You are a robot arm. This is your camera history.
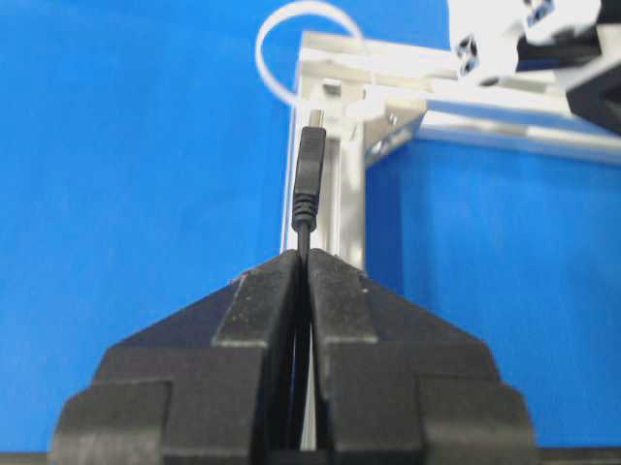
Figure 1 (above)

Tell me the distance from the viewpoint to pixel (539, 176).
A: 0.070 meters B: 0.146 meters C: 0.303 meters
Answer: C
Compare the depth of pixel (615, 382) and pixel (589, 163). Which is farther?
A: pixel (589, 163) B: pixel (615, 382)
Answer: A
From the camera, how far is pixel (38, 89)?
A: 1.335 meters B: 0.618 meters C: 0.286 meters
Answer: C
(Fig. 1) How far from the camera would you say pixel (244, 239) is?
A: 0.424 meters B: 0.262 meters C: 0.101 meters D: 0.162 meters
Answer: B
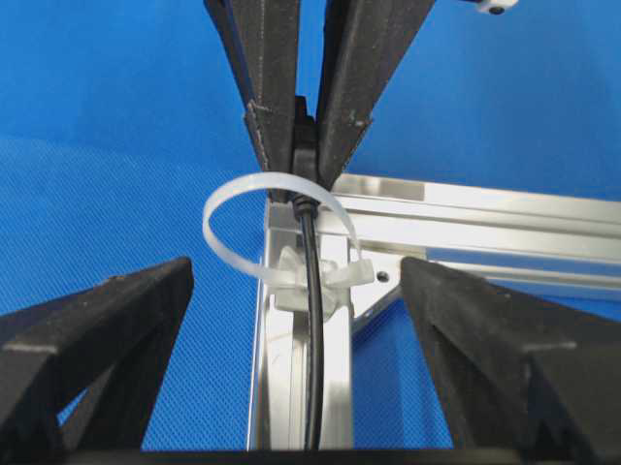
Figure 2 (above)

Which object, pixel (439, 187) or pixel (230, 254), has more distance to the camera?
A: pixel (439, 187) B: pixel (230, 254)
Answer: A
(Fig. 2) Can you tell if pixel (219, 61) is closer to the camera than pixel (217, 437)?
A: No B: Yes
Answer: A
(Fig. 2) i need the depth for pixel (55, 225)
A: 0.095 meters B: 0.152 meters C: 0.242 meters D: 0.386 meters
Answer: C
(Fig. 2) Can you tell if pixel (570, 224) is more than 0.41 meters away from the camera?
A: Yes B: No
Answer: B
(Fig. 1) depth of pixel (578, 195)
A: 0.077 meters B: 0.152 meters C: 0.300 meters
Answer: C
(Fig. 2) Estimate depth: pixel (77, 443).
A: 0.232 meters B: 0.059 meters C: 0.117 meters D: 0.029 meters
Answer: C
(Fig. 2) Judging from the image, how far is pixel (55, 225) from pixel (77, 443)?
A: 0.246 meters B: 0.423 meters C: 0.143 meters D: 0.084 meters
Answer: C
